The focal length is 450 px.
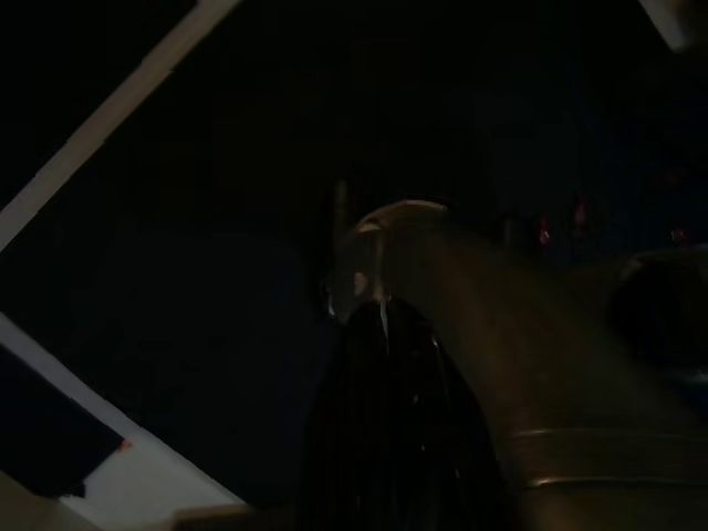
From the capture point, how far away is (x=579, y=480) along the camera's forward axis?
80 mm

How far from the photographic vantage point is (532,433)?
0.083m

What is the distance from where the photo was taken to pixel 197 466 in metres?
0.616

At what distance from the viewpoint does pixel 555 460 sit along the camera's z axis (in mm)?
80

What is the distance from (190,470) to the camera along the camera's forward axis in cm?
61.4

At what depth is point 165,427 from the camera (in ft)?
1.951

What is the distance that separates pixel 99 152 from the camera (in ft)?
1.681

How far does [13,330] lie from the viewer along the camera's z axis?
1.736 feet

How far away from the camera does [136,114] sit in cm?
51.6
